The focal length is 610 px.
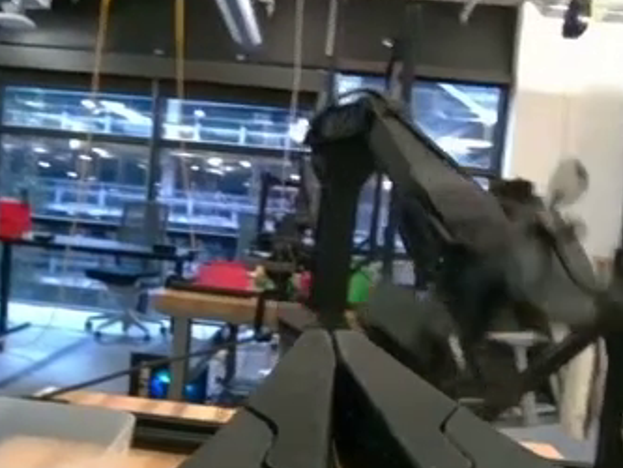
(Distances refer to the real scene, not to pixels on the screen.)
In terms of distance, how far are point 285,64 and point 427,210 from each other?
4.520 m

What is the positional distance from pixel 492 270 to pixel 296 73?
4546 mm

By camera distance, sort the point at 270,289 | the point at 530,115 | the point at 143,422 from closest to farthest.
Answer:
the point at 143,422, the point at 270,289, the point at 530,115

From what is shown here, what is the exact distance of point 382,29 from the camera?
4755 millimetres

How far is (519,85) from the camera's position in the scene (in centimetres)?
457.1

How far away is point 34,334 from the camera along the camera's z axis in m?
4.264

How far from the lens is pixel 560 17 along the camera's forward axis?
14.813ft

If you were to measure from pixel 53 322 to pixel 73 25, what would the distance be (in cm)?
235.5

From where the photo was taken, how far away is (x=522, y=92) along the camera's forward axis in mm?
4567

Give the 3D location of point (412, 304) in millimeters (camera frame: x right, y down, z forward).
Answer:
(64, 45, 389)

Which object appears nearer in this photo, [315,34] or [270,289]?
[270,289]

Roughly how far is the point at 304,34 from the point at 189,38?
89.8 cm

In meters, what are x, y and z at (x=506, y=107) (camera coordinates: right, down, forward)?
(1.491, -0.969, 4.772)

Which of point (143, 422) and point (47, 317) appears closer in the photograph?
point (143, 422)

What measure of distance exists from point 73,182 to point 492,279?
4.855m

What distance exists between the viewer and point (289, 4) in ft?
15.675

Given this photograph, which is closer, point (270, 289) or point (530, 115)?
point (270, 289)

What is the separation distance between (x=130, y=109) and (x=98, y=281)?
1385mm

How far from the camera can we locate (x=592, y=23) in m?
4.420

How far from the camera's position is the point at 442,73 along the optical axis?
15.667ft

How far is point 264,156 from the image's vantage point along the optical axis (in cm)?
478.7

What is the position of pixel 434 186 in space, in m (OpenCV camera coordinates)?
(0.095, -0.037, 0.478)

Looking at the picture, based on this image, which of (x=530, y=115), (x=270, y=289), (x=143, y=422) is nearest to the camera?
(x=143, y=422)
